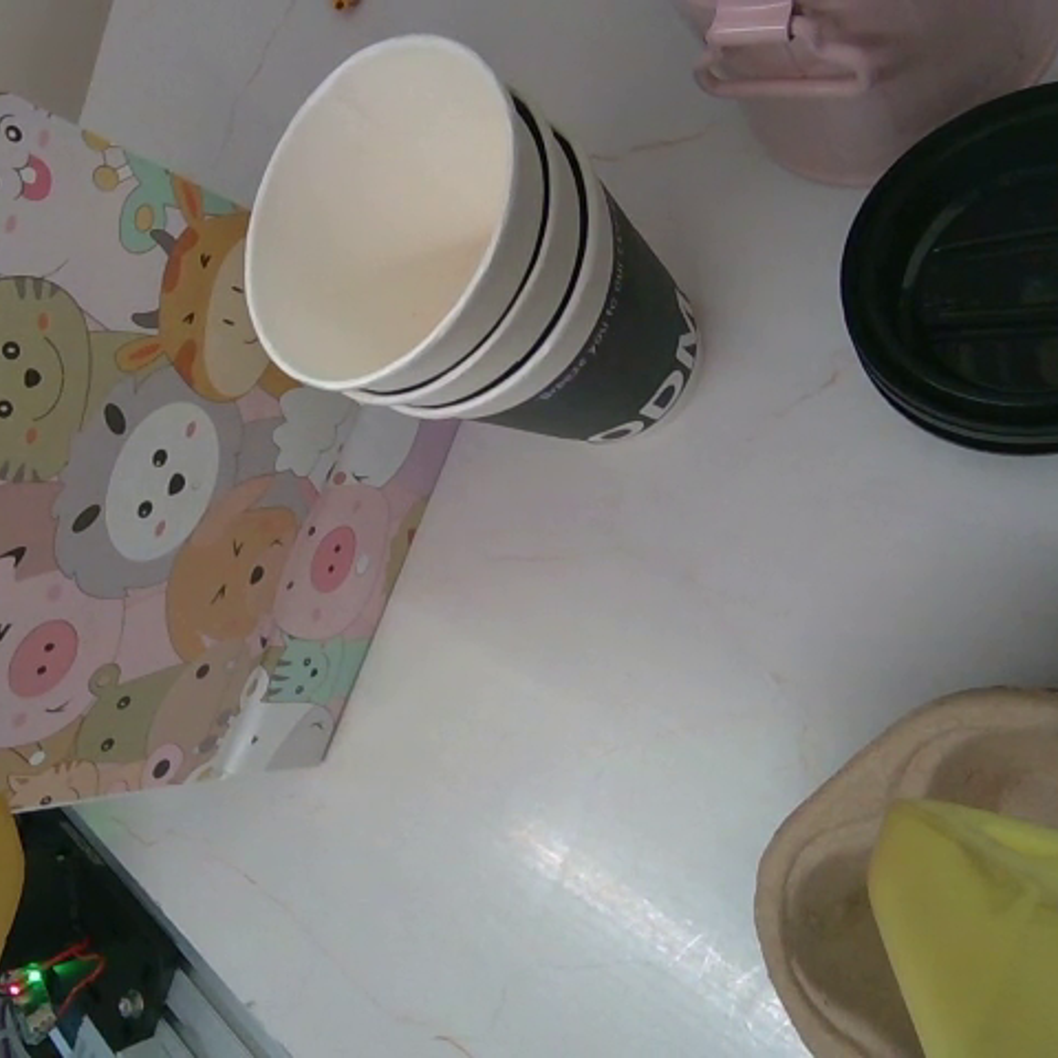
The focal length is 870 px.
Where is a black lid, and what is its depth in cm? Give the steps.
Location: (995, 252)
Edge pixels: (992, 102), (992, 450)
Size in pixels = 450 − 102 = 348 px
Actual size ≈ 9.0 cm
Depth = focal length × actual size / size in pixels = 870 × 9.0 / 348 = 22.5 cm
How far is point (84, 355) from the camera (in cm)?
22.9
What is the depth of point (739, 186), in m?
0.304
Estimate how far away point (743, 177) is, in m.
0.303
